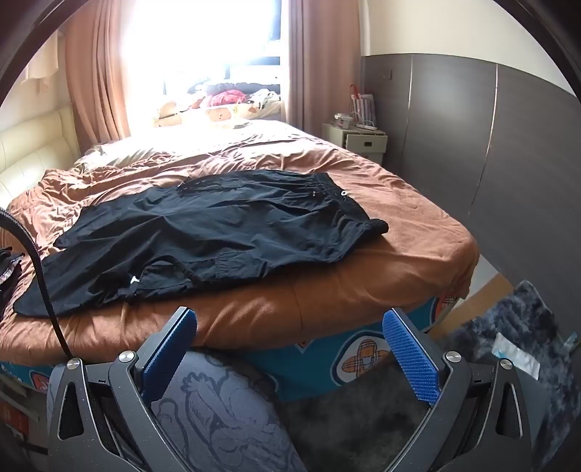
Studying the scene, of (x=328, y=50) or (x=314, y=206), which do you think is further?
(x=328, y=50)

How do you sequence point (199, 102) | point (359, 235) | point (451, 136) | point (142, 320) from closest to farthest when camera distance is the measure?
point (142, 320), point (359, 235), point (451, 136), point (199, 102)

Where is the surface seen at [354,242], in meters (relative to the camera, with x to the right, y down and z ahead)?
(0.109, -0.009, 0.380)

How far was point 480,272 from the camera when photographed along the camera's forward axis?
0.980m

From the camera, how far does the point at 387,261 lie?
0.393m

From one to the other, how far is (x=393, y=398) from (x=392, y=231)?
1.674ft

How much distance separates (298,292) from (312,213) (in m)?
0.194

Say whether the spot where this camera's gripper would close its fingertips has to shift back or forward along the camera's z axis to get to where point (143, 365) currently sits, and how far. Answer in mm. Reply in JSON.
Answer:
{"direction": "back", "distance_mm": 67}

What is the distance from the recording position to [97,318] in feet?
0.899

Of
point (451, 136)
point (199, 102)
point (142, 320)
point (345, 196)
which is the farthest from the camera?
point (199, 102)

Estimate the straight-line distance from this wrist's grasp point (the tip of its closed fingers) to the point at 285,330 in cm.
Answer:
21.0

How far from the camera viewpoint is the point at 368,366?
0.481 metres

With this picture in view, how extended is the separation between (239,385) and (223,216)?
34.0cm

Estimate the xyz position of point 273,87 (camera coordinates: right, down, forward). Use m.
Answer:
(-0.135, -1.403, 1.697)

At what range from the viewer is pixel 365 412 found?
0.528m

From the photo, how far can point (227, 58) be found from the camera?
5.850 ft

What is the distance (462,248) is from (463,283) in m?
0.105

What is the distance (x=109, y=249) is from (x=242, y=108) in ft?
5.521

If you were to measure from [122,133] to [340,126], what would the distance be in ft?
5.523

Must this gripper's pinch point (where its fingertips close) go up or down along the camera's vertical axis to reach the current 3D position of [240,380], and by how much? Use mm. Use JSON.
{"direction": "down", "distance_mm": 134}

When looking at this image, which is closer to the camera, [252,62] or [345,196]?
[345,196]

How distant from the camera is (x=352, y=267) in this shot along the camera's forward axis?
0.379 meters

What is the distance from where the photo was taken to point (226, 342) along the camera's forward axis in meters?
0.300

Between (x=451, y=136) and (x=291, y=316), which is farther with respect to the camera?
(x=451, y=136)

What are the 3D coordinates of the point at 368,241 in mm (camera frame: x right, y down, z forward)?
(152, -12, 431)

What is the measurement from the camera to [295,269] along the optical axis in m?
0.371

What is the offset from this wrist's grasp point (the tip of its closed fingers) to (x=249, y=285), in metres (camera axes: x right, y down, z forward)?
(-0.061, 0.021, 0.216)
